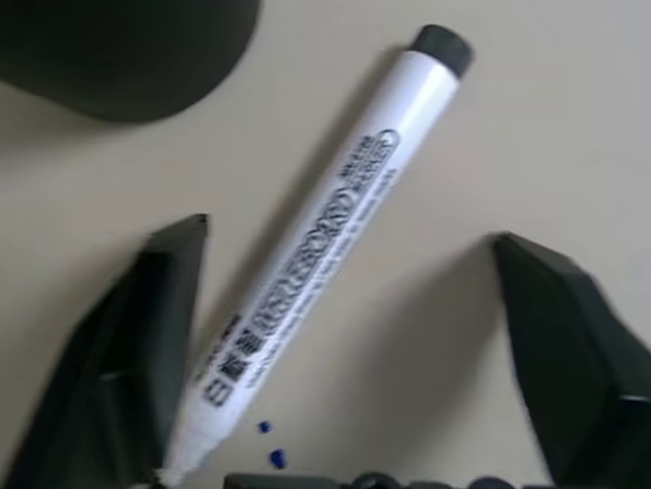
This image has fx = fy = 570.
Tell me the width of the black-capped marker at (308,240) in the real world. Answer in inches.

0.6 inches

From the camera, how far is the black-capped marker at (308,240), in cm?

12.4 centimetres

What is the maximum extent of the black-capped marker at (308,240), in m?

0.121 metres

